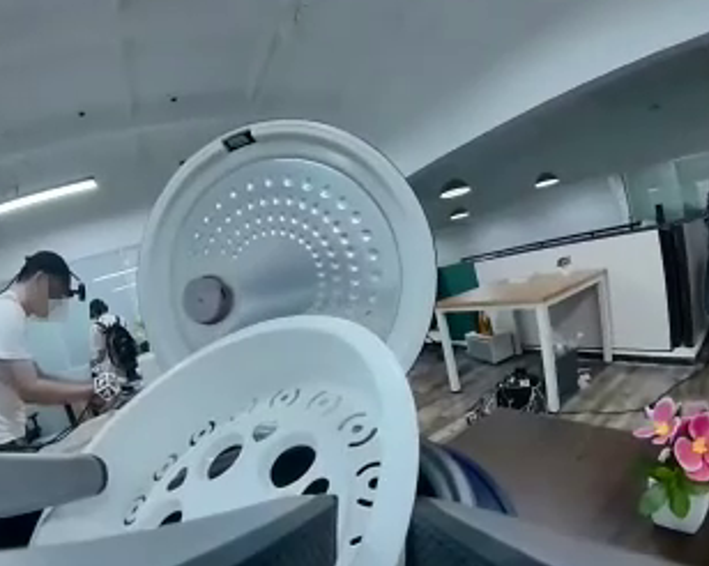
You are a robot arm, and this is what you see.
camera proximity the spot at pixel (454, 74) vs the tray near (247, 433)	tray near (247, 433)
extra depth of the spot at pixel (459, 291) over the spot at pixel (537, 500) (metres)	3.20
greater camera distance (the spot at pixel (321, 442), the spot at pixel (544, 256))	spot at pixel (544, 256)
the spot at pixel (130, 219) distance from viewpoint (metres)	4.71
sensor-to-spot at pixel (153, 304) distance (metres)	0.30
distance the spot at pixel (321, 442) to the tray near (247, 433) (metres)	0.05
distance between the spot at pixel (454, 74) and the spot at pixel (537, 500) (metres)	3.55
